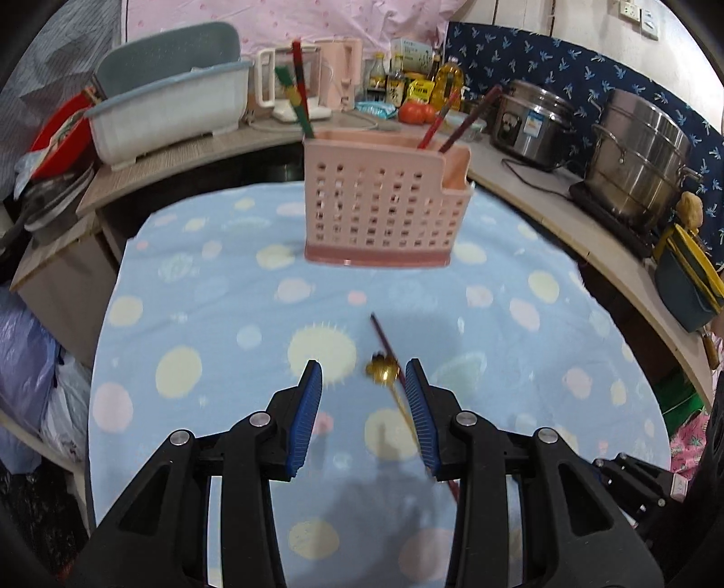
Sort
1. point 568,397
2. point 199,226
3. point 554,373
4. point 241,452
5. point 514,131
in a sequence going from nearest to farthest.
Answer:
point 241,452 < point 568,397 < point 554,373 < point 199,226 < point 514,131

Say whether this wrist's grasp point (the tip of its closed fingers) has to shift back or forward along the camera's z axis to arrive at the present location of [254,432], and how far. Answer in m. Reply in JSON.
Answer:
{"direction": "back", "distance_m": 0.060}

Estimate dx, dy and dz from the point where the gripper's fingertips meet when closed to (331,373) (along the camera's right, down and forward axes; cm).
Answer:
(-2.7, 3.3, 10.1)

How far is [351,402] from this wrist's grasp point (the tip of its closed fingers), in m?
0.100

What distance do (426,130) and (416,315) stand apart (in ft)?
2.391

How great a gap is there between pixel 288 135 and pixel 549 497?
0.642 m

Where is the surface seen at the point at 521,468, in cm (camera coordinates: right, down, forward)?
(4.7, 5.2, 6.1)

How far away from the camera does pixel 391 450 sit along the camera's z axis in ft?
0.620

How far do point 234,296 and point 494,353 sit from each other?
0.917ft

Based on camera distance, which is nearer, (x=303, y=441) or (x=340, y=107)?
(x=303, y=441)

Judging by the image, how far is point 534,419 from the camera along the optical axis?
0.679ft

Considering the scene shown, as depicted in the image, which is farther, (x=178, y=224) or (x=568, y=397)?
(x=178, y=224)

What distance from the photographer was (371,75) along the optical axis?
34.31 inches

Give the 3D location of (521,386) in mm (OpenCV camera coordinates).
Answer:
(158, 92, 233)

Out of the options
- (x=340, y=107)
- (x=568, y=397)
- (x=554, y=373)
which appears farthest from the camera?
(x=340, y=107)

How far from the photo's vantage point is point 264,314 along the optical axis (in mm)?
266

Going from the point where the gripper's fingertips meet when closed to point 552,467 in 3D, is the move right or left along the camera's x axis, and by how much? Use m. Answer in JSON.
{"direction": "right", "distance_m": 0.051}

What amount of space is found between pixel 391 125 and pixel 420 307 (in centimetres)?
58.7

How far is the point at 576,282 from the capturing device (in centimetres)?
37.4

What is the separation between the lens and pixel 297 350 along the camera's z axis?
0.243 meters

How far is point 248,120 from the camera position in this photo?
0.582 metres

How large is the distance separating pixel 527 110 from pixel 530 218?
40.8 centimetres

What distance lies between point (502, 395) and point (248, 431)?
0.234 meters

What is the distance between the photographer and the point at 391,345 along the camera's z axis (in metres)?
0.257

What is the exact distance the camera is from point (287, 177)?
718 mm

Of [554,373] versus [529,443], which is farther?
[554,373]

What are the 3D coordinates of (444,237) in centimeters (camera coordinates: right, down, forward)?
(9.7, -6.8, 32.0)
